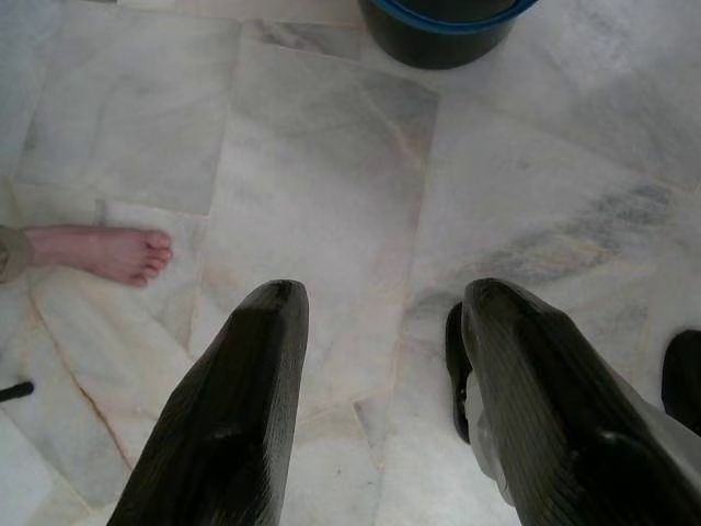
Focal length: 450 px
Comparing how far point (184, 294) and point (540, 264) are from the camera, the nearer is point (540, 264).
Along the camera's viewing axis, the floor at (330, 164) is 66 centimetres out.
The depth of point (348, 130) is 65 centimetres.
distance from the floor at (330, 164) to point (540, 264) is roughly 33 centimetres
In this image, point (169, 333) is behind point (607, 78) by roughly 11 centimetres.
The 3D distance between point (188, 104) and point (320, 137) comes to 22 centimetres.
